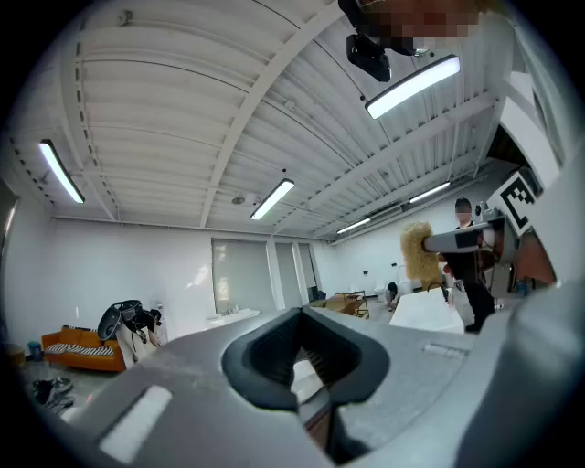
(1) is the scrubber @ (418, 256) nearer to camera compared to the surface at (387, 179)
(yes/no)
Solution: Yes
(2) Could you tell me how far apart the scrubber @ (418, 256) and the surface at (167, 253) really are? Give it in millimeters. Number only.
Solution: 3250
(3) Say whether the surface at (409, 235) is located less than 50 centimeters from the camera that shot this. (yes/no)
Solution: Yes
